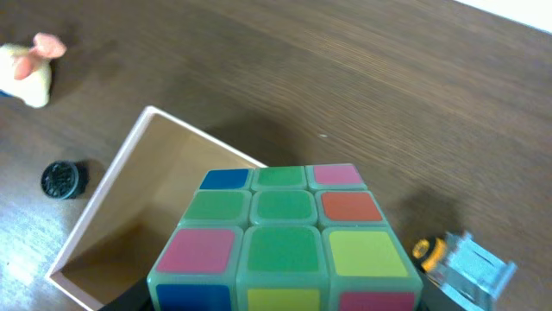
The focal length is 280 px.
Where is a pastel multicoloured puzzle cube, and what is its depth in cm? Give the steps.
Location: (280, 206)
Edge pixels: (251, 206), (316, 207)
Apparent span = √((316 − 251)² + (207 − 206)²) = 65 px
Physical span ≈ 1.9 cm
Distance = focal length × physical span / apparent span = 280 × 1.9 / 65 = 8.2 cm
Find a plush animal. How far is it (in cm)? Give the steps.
Location: (26, 72)
Edge pixels: (16, 96), (38, 34)
Apparent span = √((38 − 16)² + (96 − 34)²) = 66 px
Physical span ≈ 9.2 cm
Distance = focal length × physical span / apparent span = 280 × 9.2 / 66 = 39.0 cm
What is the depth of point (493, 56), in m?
0.35
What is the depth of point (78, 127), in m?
0.40
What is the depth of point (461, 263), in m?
0.25
